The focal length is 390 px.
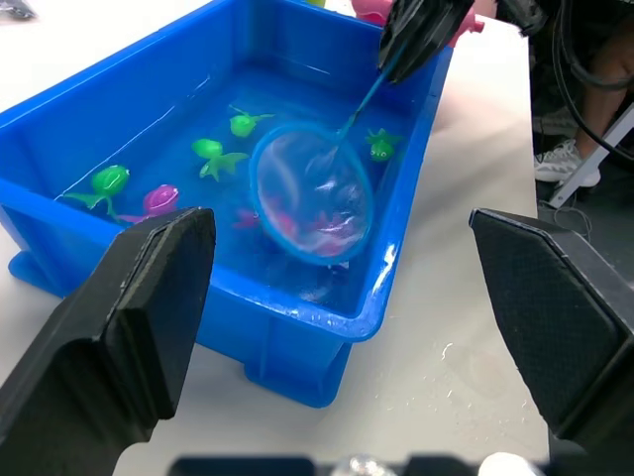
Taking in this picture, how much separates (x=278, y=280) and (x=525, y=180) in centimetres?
25.4

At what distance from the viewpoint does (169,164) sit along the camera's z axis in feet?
0.81

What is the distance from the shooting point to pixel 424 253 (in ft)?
0.82

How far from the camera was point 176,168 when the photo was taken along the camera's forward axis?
0.24 metres

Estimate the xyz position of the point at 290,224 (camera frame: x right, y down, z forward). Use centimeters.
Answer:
(-1.3, -0.8, 20.6)

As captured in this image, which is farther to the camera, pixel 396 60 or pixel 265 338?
pixel 396 60

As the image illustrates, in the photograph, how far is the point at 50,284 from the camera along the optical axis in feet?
0.60

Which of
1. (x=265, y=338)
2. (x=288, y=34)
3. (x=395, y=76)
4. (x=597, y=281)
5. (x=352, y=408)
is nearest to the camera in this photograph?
(x=597, y=281)

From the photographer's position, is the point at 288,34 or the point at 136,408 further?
the point at 288,34

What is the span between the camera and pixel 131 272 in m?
0.06

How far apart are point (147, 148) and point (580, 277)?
0.797ft

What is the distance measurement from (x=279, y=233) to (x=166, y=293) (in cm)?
13.4

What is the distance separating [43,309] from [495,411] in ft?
0.75

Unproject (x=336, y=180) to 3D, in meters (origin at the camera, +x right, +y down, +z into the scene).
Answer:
(0.013, -0.034, 0.230)

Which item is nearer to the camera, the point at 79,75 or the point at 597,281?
the point at 597,281

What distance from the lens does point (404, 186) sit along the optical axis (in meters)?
0.18

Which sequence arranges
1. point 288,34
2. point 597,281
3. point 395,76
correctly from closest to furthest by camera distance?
1. point 597,281
2. point 395,76
3. point 288,34

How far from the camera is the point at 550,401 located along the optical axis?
6.8 cm

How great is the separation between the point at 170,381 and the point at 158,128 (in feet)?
0.73

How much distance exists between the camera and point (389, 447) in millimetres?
176

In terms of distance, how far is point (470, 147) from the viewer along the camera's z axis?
0.36m

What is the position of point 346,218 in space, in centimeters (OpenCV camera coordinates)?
(1.8, -1.1, 21.9)
